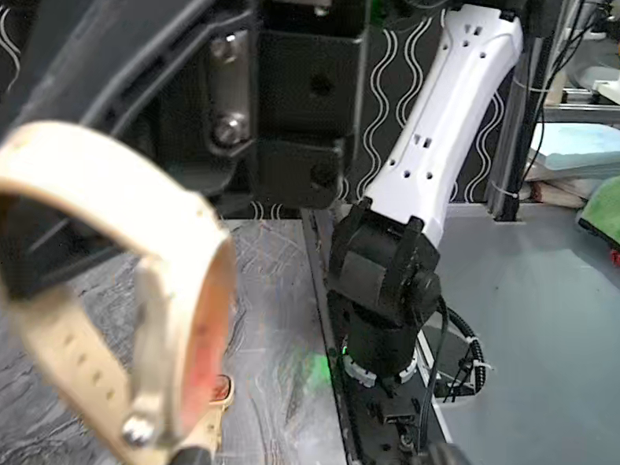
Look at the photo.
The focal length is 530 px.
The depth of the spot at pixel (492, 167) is 77.4 cm.
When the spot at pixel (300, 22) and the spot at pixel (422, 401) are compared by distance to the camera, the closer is the spot at pixel (300, 22).
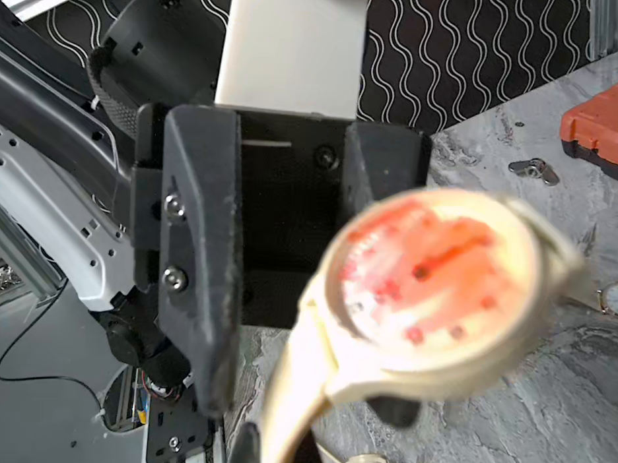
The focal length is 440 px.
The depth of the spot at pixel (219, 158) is 10.9 cm.
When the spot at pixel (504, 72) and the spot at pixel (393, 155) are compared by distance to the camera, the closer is the spot at pixel (393, 155).
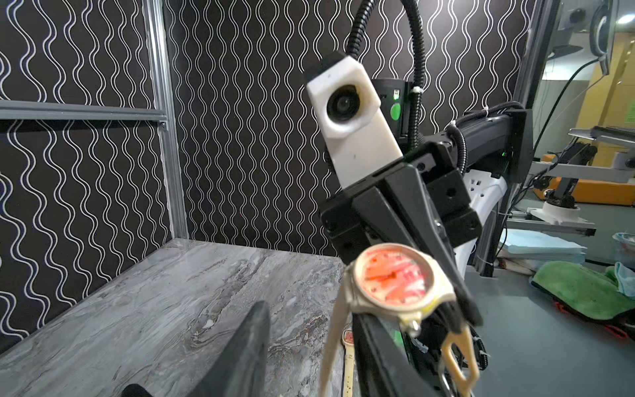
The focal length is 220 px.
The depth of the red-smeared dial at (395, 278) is 8.5 cm.
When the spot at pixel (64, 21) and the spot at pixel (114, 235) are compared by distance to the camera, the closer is the spot at pixel (64, 21).
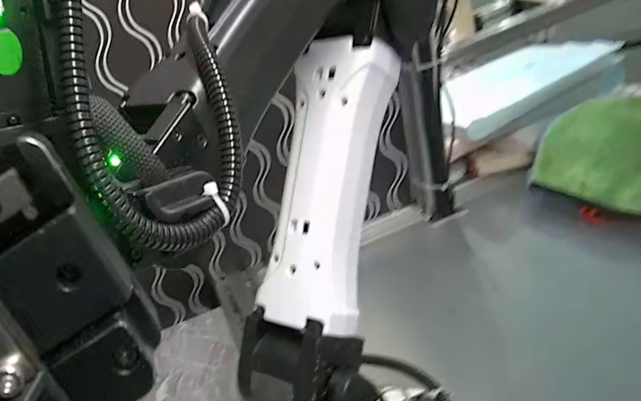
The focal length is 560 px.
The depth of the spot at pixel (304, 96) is 42.4 cm.
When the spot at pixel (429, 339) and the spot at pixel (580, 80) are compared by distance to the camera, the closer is the spot at pixel (429, 339).
